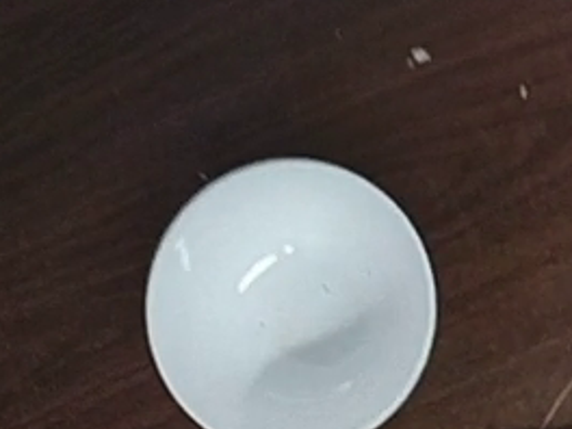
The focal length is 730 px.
Q: Quick one: depth of the point at x=449, y=304?
(A) 0.330 m (B) 0.566 m (C) 0.192 m
A: (A) 0.330 m
Q: Check whether the distance from the camera to the point at x=462, y=421 is below 0.1 m.
(A) Yes (B) No
A: (B) No
Q: Let me know the depth of the point at x=328, y=365.
(A) 0.658 m (B) 0.320 m
A: (B) 0.320 m
